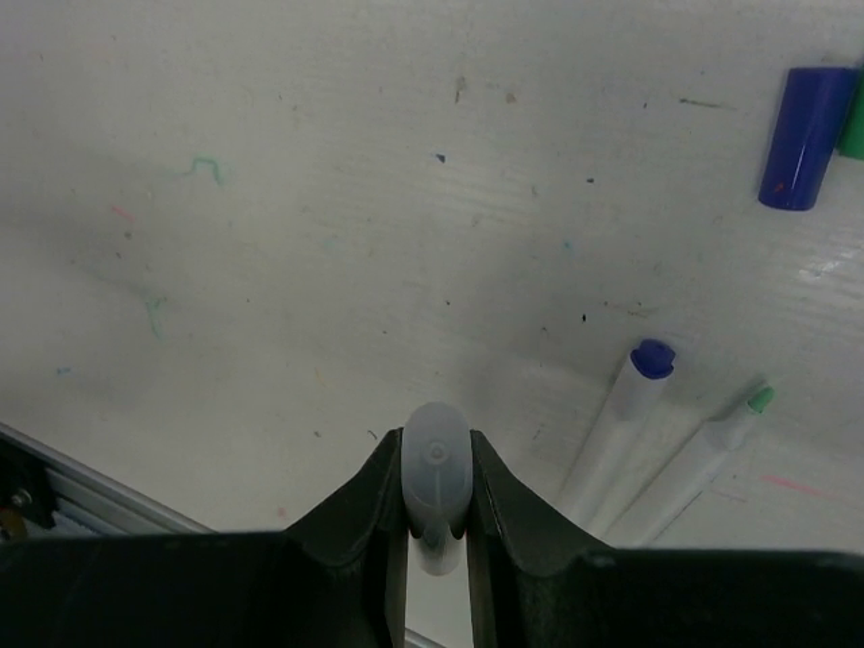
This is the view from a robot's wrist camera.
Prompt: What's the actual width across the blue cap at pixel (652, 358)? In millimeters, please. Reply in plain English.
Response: That'd be about 12 millimeters.

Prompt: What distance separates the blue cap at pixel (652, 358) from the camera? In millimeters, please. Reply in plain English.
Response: It's roughly 156 millimeters from the lens.

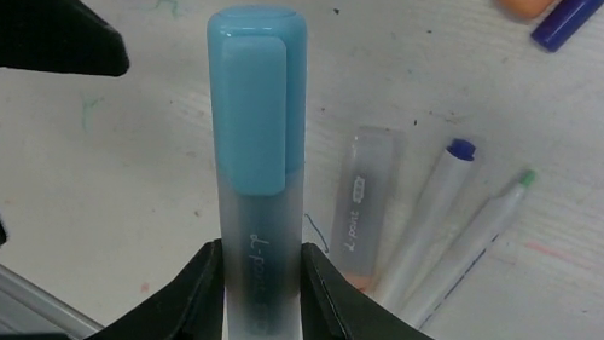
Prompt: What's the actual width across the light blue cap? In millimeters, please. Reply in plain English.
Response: That'd be about 22 millimeters.

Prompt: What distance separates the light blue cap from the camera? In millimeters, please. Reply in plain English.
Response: It's roughly 104 millimeters from the lens.

